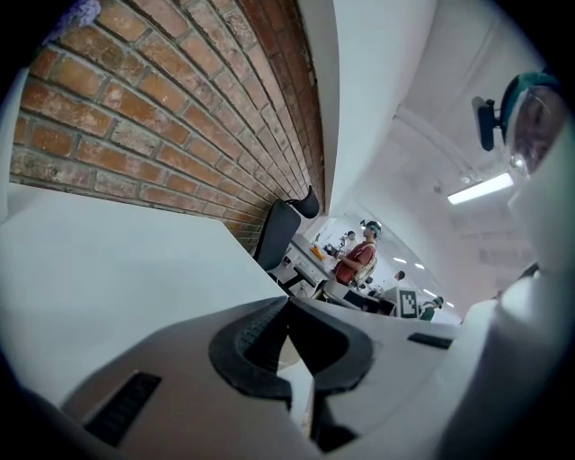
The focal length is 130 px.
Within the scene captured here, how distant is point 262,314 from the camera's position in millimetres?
78

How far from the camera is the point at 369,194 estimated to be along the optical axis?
9.343 ft

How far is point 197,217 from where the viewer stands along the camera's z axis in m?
0.460

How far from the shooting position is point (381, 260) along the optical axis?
421.1 centimetres

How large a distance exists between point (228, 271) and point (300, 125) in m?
0.687

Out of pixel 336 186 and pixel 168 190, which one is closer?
pixel 168 190

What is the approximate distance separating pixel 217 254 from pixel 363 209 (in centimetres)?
332.9

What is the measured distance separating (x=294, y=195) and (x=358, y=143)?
699mm

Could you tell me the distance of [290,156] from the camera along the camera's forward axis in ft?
2.238

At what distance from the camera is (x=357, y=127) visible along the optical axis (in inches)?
26.10

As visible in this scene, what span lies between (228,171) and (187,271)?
37.1 cm

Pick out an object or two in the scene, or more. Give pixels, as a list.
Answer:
- brick wall [154,117]

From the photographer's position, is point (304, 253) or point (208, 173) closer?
point (208, 173)

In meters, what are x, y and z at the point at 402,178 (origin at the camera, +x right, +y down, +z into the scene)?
(2.666, -1.213, 2.474)

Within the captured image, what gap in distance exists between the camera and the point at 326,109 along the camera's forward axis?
464 mm

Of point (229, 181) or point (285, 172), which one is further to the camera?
point (285, 172)

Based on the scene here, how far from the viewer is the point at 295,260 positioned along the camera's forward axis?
3218 mm

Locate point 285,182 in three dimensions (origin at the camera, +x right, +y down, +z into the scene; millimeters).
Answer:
(-17, -308, 844)
